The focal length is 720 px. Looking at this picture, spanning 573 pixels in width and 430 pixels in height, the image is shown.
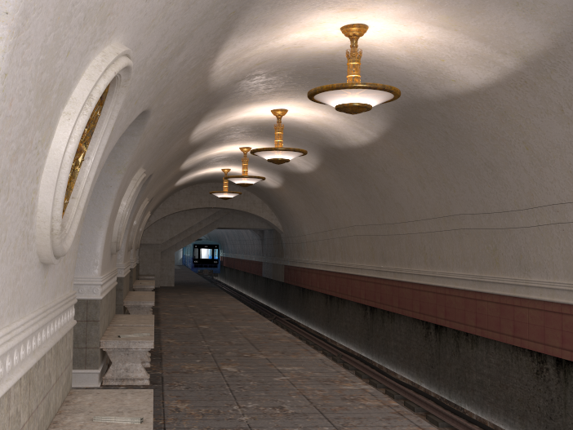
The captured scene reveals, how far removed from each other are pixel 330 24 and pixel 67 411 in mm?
5005

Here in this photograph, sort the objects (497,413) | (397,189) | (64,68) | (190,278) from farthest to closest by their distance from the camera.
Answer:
(190,278) > (397,189) > (497,413) > (64,68)

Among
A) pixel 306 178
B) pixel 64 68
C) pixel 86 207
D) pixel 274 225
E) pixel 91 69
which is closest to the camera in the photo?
pixel 64 68

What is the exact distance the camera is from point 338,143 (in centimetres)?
1429

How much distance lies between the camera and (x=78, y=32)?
9.39 ft

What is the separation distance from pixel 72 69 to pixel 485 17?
5168 millimetres

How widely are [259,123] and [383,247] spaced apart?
408 centimetres

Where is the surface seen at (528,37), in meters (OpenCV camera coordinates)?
(2.33, -1.72, 7.17)

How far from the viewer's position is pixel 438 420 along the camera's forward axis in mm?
11007

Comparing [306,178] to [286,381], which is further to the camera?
[306,178]

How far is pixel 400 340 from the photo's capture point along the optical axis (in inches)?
598

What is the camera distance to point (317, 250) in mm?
22392

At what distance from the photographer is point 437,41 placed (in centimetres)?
807

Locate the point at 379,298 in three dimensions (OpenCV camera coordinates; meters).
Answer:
(2.05, 1.85, 16.33)

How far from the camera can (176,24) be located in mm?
4850

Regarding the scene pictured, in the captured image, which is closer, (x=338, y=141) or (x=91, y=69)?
(x=91, y=69)

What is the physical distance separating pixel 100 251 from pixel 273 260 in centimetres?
2257

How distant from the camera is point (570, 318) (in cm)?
898

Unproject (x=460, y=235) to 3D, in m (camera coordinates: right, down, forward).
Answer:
(2.80, 0.33, 11.92)

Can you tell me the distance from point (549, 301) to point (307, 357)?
3383 millimetres

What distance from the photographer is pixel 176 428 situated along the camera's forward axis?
6227 millimetres

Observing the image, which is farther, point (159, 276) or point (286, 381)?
point (159, 276)

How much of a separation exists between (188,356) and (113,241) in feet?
7.26
